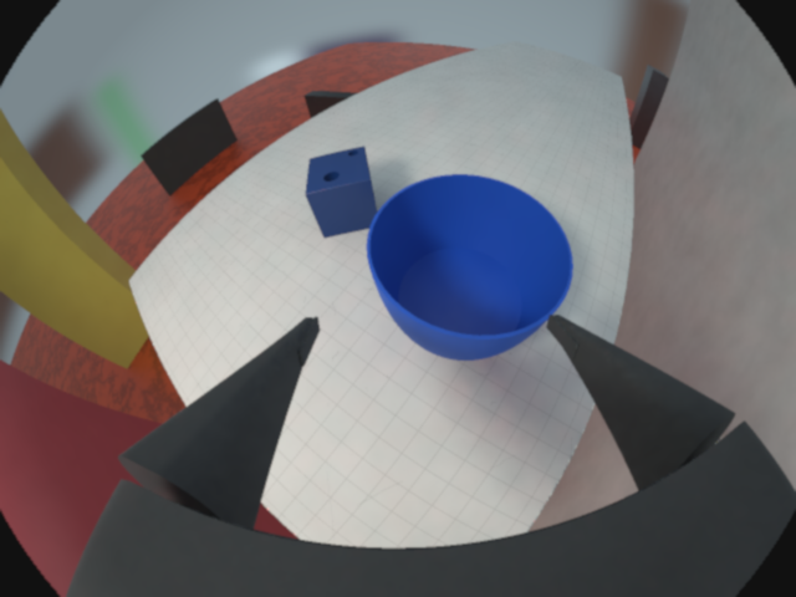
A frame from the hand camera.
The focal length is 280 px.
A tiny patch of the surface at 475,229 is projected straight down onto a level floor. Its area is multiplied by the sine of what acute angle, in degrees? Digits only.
13

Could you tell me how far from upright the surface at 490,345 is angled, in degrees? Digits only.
1

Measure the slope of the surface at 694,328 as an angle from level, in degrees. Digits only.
90

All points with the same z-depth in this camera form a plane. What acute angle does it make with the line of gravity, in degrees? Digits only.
61

